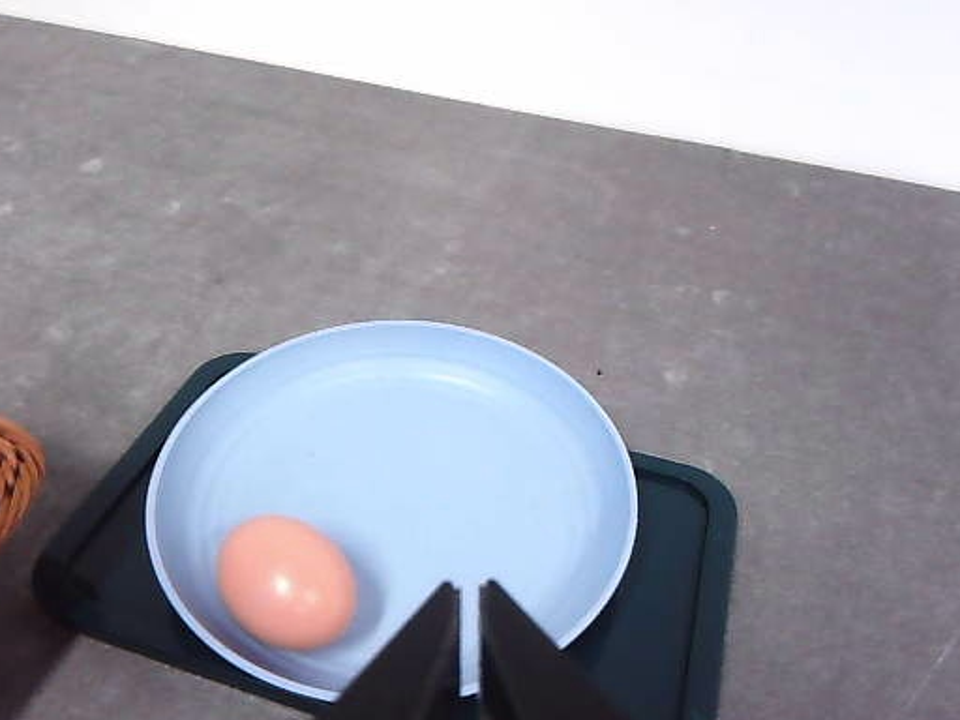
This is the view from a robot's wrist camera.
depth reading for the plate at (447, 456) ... 38.8 cm
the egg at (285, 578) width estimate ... 4.8 cm
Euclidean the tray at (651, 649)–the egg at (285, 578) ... 14.4 cm
